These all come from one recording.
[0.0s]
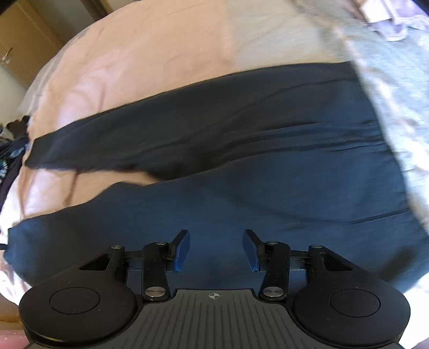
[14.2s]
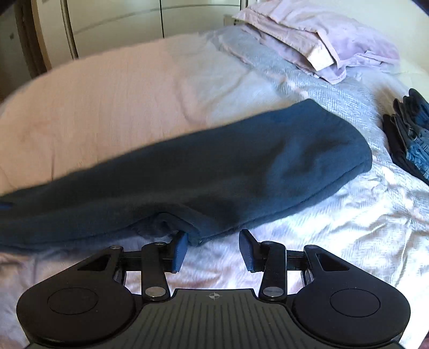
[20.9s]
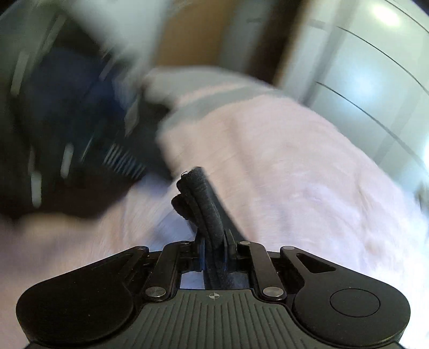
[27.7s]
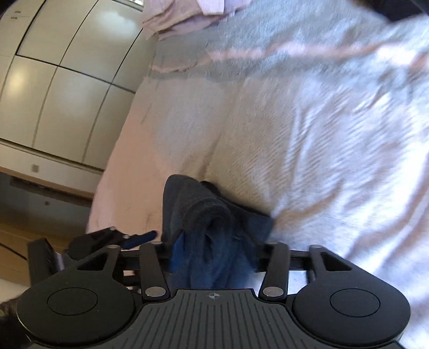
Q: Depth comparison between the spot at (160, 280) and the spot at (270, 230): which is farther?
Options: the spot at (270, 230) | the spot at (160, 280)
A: the spot at (270, 230)
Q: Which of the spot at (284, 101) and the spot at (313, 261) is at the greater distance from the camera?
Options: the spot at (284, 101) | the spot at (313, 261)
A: the spot at (284, 101)
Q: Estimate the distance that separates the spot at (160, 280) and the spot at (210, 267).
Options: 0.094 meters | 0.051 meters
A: 0.094 meters
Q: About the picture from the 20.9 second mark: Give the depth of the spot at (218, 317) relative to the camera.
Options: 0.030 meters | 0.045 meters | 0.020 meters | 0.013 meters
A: 0.045 meters
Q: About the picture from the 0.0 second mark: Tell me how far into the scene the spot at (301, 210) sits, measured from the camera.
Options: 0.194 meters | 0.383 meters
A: 0.194 meters
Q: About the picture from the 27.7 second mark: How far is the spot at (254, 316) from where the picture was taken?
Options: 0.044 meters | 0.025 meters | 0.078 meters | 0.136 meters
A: 0.044 meters
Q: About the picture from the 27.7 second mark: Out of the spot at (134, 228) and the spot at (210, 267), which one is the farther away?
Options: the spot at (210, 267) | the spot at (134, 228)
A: the spot at (134, 228)
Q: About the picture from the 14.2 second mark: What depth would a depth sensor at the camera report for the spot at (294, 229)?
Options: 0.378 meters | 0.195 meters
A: 0.195 meters
